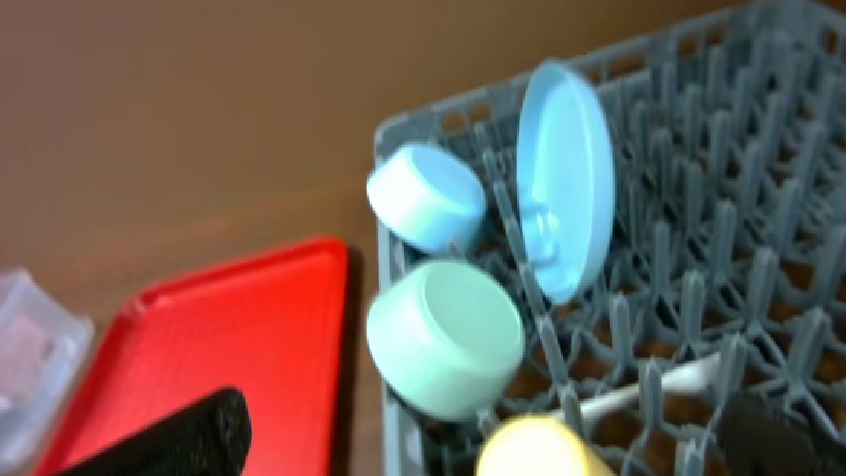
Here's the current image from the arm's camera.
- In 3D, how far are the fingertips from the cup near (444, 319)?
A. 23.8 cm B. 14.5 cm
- A.
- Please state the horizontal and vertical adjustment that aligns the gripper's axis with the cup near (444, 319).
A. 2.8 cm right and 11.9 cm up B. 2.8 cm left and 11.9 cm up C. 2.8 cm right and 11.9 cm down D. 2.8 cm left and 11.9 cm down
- D.
